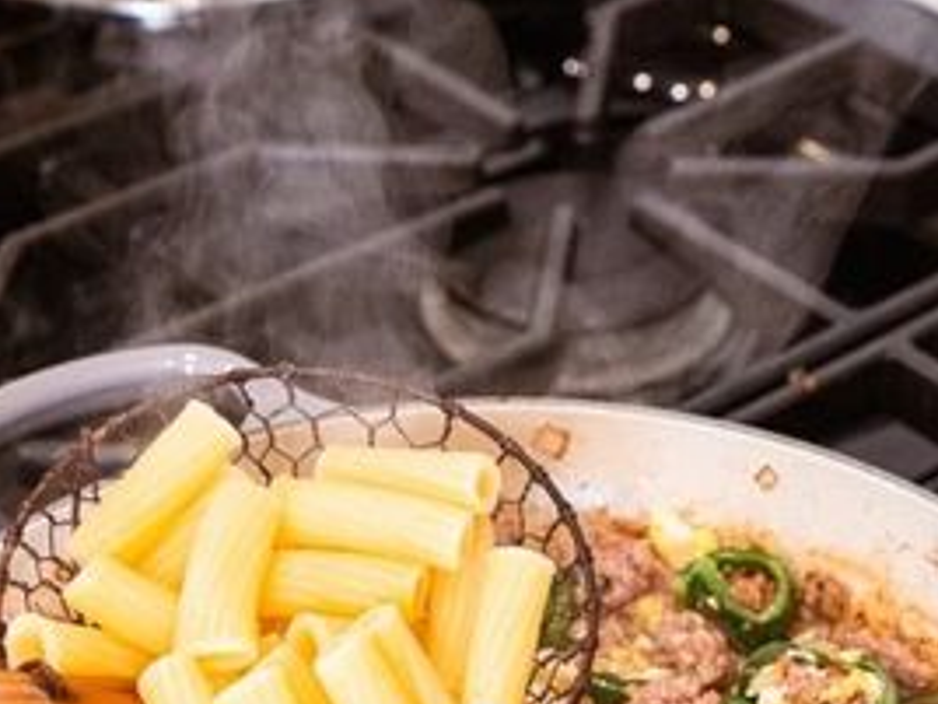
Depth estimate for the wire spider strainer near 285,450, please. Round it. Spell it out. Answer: Seventy-eight centimetres
